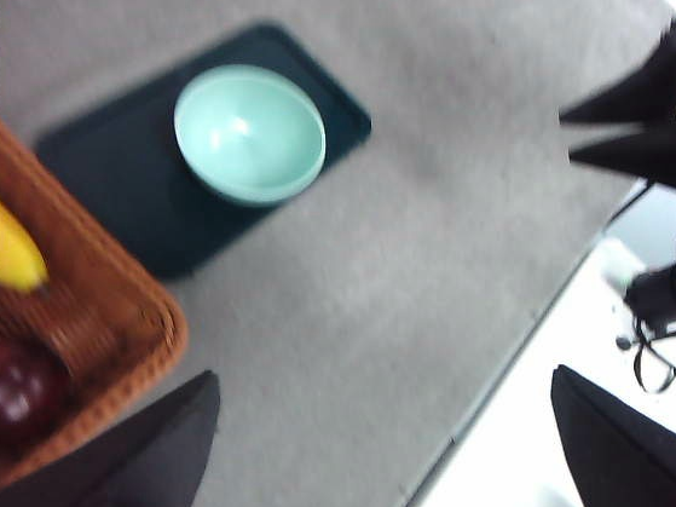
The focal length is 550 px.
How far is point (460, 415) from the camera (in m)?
0.492
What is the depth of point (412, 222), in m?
0.546
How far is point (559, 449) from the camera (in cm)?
51.5
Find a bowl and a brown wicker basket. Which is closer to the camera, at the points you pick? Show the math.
Bowl: pixel (248, 126), depth ~ 51.0 cm
Brown wicker basket: pixel (105, 317), depth ~ 40.2 cm
Depths: 40.2 < 51.0
Closer to the camera: brown wicker basket
